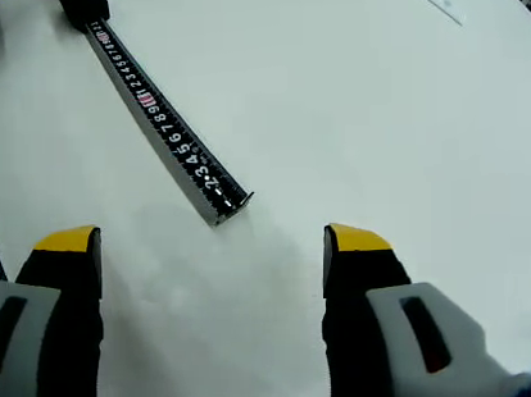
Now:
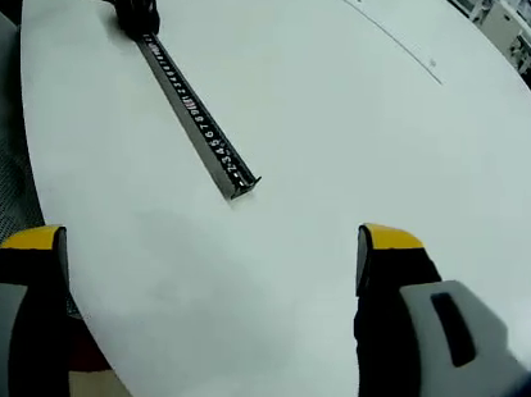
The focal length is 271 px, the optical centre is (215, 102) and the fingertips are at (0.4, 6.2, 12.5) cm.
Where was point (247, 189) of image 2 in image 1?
[236, 211]
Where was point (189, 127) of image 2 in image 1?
[147, 130]
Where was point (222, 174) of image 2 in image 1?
[198, 195]
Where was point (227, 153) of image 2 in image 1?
[203, 161]
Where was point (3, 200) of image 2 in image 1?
out of view
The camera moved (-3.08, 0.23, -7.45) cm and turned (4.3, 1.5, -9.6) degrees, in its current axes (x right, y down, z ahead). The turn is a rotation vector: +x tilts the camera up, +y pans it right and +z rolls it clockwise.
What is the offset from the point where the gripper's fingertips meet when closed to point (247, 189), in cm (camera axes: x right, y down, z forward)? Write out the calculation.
In image 1: (236, 211)
Lens distortion: small
Without the rotation = (236, 211) rotated by (-4.3, -1.5, 9.6) degrees = (209, 237)
Disparity in y = 237 - 189 = 48 px
Pixels from centre = 237 - 102 = 135 px
Depth = (focal length × move down - pixels from centre × move ahead) / disparity = (271 × 0.23 - 135 × (-7.45)) / 48 = (62.33 - (-1005.75)) / 48 = 1068.08 / 48 = 22.3 cm
Right of the camera ≈ 2.8 cm
Down from the camera ≈ 7.5 cm
From the fingertips = (right, down, depth) - fingertips = (2.8, 7.5, 22.3) - (0.4, 6.2, 12.5) = (2.4, 1.3, 9.8) cm
Is that point where the fingertips would close? no
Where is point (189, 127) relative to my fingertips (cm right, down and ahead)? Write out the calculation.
In image 1: (147, 130)
Lens distortion: small
Without the rotation = (147, 130) rotated by (-4.3, -1.5, 9.6) degrees = (133, 138)
Disparity in x = 133 - 189 = -56 px
Pixels from centre = 133 - 215 = -82 px
Depth = (focal length × move right - pixels from centre × move ahead) / disparity = (271 × (-3.08) - (-82) × (-7.45)) / (-56) = (-834.68 - 610.9) / (-56) = -1445.58 / (-56) = 25.8 cm
Right of the camera = (x - centre x) × depth / focal length = (189 - 215) × 25.8 / 271 = -2.5 cm
Down from the camera = (y - centre y) × depth / focal length = (127 - 102) × 25.8 / 271 = 2.4 cm
From the fingertips = (right, down, depth) - fingertips = (-2.5, 2.4, 25.8) - (0.4, 6.2, 12.5) = (-2.9, -3.8, 13.3) cm
Is that point where the fingertips would close? no
